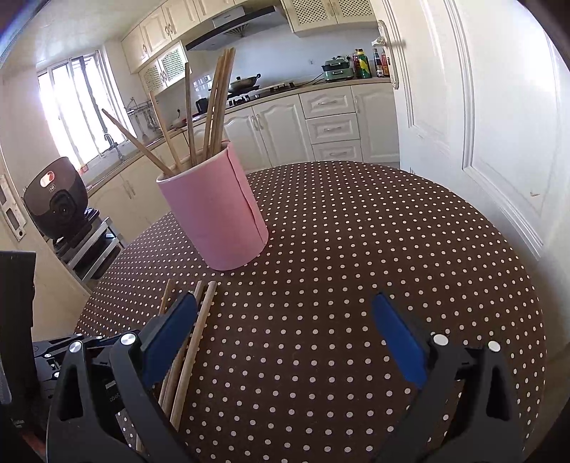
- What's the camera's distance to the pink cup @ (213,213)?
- 0.183 m
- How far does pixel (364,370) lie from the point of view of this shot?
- 0.112 m
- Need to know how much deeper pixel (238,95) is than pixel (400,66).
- 1.251 m
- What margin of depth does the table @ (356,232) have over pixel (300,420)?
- 0.119 m
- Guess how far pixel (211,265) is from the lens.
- 0.225 m
